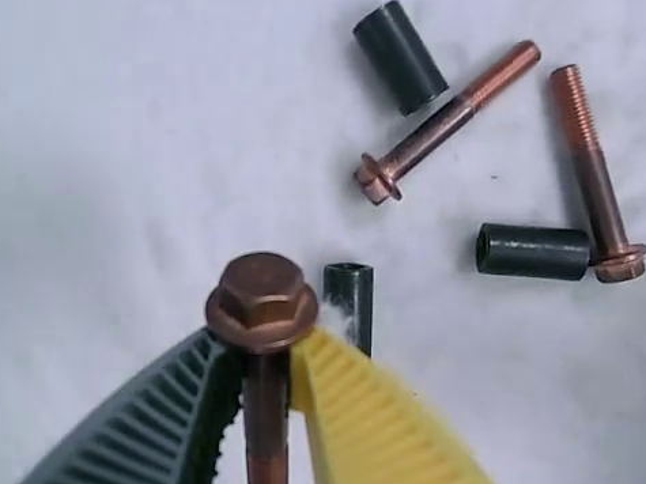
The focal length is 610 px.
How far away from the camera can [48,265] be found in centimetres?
23.1

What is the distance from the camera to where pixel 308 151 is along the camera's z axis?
0.221 m

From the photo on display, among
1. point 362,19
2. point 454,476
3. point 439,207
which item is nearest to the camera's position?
point 454,476

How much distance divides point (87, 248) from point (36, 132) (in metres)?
0.046

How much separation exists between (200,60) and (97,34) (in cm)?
3.8

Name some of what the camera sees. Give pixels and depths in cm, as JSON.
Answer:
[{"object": "held bolt", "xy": [261, 381], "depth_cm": 12.0}]

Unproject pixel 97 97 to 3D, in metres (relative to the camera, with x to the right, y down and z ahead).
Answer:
(-0.082, -0.053, 0.220)

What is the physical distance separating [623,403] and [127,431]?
200 millimetres

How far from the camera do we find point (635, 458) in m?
0.235

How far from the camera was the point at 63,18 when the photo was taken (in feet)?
0.706

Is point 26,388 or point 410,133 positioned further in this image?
point 26,388

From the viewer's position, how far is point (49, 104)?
221 mm

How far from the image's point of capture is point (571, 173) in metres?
0.220

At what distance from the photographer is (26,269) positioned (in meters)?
0.231

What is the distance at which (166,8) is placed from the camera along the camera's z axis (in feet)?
0.701

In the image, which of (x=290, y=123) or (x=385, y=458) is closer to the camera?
(x=385, y=458)

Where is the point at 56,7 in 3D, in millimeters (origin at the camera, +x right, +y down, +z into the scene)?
(-95, -83, 215)

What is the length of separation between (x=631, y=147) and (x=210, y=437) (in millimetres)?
184
